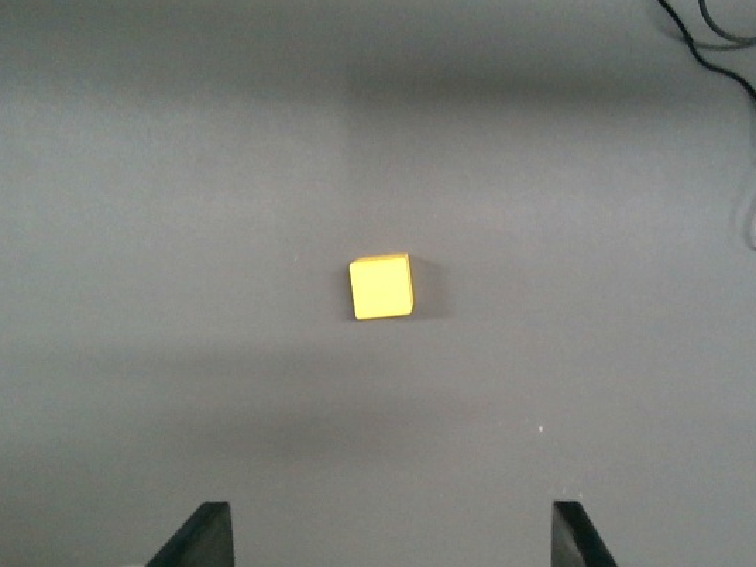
Determine whether the yellow block at (380,277) is wider than 4 inches.
Nope

Distance of the yellow block at (380,277) from the lens in inches?
18.8 inches

